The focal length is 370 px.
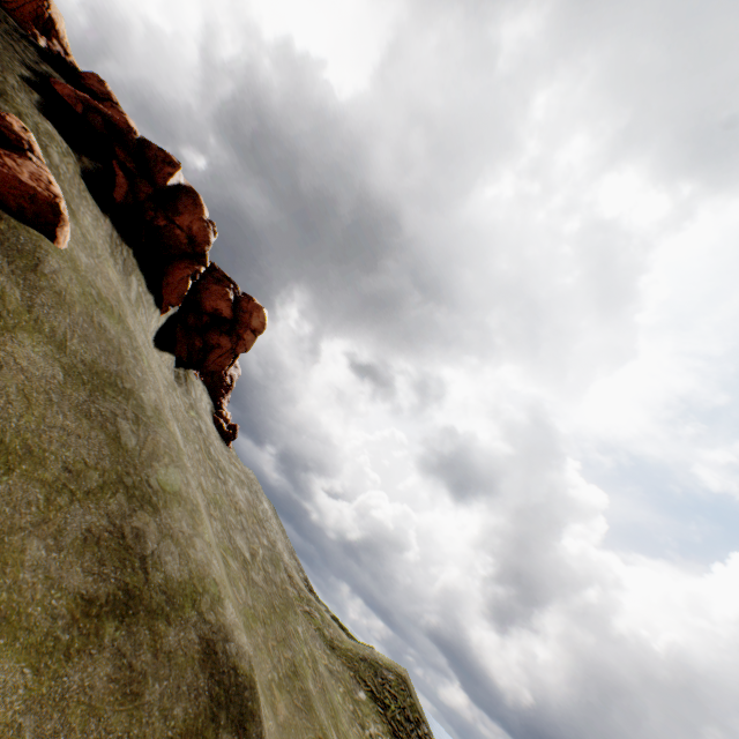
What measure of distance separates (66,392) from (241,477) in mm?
20935

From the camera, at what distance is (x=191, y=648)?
10508 millimetres

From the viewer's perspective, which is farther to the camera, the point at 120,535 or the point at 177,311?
the point at 177,311

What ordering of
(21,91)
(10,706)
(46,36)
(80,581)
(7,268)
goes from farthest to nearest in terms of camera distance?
(46,36) > (21,91) > (7,268) > (80,581) > (10,706)

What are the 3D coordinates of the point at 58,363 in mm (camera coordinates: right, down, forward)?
(-8606, -176, 10219)

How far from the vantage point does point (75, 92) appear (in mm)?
17828

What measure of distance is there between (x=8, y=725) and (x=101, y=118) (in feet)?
76.5

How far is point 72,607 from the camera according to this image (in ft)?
26.2

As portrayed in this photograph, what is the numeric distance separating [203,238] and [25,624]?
20621 mm

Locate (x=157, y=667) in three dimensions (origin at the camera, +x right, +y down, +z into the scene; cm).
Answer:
(-528, 743, 920)

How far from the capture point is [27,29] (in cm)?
1956

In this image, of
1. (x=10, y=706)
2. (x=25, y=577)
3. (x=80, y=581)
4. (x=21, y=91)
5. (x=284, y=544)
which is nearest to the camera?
(x=10, y=706)

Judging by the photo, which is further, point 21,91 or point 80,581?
point 21,91

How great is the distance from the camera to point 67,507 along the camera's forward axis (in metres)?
8.97

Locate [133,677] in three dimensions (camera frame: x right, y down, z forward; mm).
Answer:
(-5427, 7072, 8492)

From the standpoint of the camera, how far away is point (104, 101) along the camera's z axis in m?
21.6

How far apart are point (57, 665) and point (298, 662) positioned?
18.1 meters

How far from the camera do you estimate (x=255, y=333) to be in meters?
32.5

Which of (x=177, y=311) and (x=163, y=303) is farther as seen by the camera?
(x=177, y=311)

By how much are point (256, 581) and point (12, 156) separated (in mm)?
22005

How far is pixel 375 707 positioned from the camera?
33.0 m

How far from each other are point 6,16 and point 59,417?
75.3 ft

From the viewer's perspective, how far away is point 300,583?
46562mm
